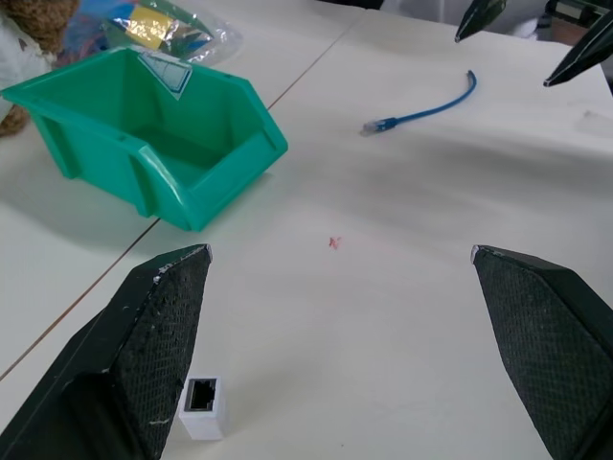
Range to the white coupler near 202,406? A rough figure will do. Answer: 17 centimetres.
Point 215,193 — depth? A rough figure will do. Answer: 27 centimetres.
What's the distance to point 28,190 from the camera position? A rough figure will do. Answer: 31 centimetres.
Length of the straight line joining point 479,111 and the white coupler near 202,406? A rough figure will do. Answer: 41 centimetres.
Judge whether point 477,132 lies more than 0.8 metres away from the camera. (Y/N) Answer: N.
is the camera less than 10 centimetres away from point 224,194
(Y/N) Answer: N.
